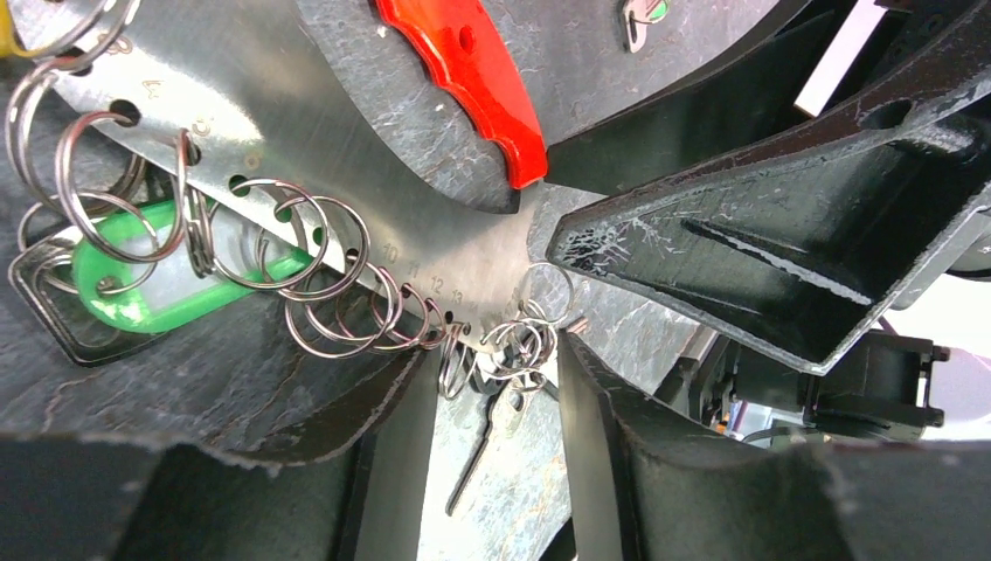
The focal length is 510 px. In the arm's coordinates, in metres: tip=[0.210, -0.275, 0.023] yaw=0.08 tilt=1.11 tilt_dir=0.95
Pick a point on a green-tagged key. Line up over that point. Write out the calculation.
Green-tagged key: pixel (177, 297)
Where the gripper would land: (452, 336)
Error right in the image ≈ -0.079 m
Error up in the image ≈ 0.022 m
Image right, in the arm's axes = (cos(yaw), sin(yaw)) = (cos(0.08), sin(0.08)) = (0.997, 0.080)
Image up, in the arm's axes = (-sin(yaw), cos(yaw)) = (-0.080, 0.997)
Move = error right · image right + error up · image up = -0.079 · (0.997, 0.080) + 0.022 · (-0.080, 0.997) = (-0.081, 0.016) m
Target = tip + move = (0.210, -0.275) + (-0.081, 0.016) = (0.129, -0.259) m
Length of the move = √((-0.081)² + 0.016²) = 0.083 m
Lined up before moving (within 0.02 m)? 0.083 ≥ 0.02, so no
